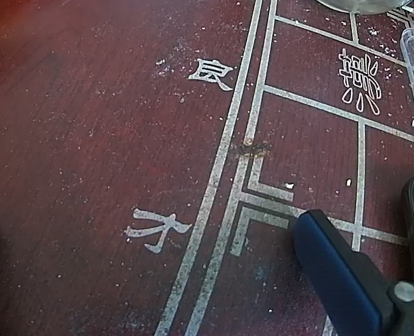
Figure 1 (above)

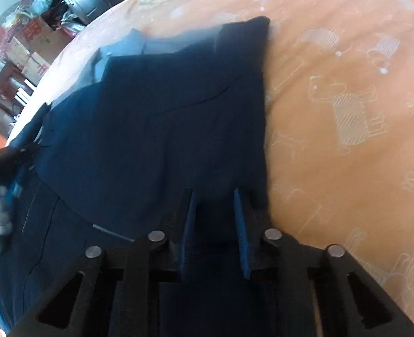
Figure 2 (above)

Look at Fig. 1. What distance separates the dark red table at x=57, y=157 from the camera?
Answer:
0.129 m, roughly.
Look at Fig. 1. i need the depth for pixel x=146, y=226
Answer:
The camera is 0.124 m from pixel x=146, y=226.
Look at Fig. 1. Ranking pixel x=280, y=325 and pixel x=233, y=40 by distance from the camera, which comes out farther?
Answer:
The more distant is pixel x=233, y=40.
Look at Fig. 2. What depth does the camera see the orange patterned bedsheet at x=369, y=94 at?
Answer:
Depth: 0.107 m.
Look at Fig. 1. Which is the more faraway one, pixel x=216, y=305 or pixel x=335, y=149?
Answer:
Pixel x=335, y=149, I'd say.
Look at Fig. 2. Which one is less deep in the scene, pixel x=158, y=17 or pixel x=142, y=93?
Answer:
Pixel x=142, y=93 is closest.
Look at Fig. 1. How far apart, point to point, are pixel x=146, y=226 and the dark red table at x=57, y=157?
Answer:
About 0.045 m apart.
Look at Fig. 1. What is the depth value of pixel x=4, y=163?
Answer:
I'd say 0.123 m.
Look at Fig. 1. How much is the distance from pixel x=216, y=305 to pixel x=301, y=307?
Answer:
Roughly 0.031 m in a straight line.
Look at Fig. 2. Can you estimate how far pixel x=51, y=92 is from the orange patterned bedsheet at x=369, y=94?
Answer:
Around 0.724 m.
